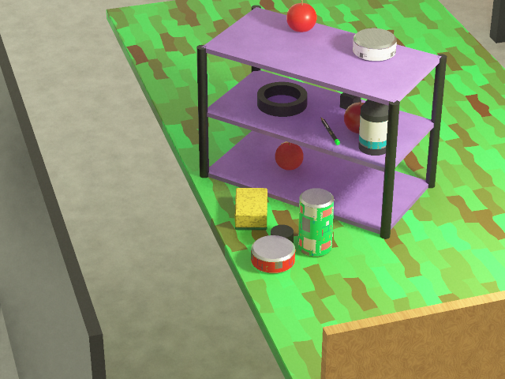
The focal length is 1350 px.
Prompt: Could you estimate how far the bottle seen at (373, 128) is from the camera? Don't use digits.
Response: Nine feet

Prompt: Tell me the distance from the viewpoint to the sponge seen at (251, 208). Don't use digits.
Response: Nine feet

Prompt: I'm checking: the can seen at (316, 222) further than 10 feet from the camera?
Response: No

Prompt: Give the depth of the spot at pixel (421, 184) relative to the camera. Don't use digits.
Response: Nine feet

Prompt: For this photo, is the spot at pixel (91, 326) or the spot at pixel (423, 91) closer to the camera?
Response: The spot at pixel (91, 326)

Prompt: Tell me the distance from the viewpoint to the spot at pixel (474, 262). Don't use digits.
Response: Nine feet

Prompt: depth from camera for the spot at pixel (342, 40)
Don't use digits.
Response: Nine feet

